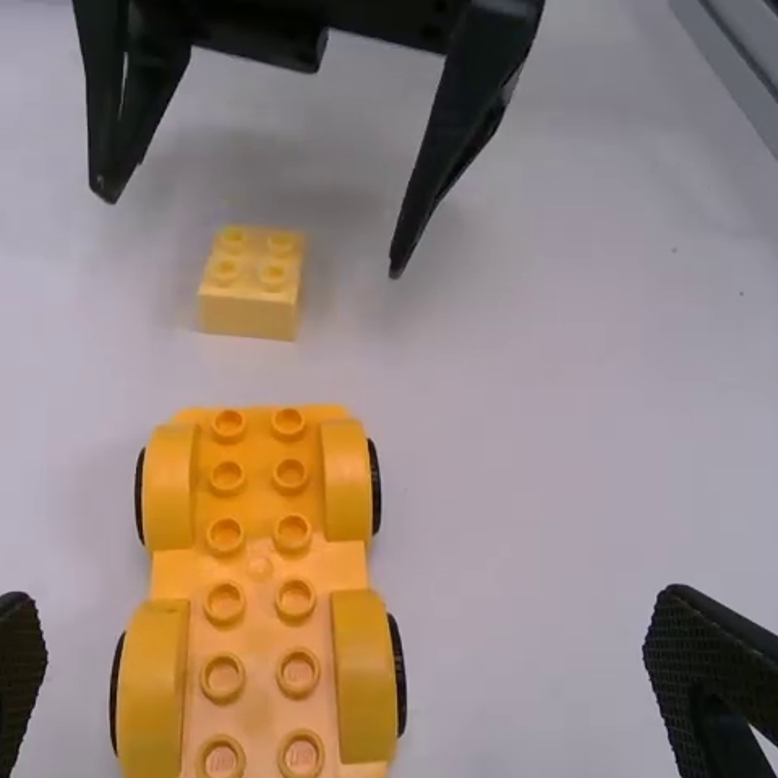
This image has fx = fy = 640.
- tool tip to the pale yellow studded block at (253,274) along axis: 5.5 in
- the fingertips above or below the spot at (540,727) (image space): above
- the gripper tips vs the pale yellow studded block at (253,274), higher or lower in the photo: lower
